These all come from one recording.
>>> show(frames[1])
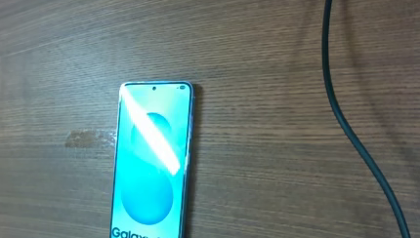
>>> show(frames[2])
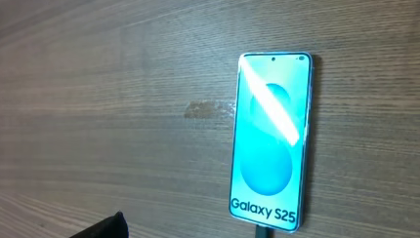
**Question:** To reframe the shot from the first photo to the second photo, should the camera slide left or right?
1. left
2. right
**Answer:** 1

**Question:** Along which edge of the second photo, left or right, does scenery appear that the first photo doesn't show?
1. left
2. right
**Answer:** 1

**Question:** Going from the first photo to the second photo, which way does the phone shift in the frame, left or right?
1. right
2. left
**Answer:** 1

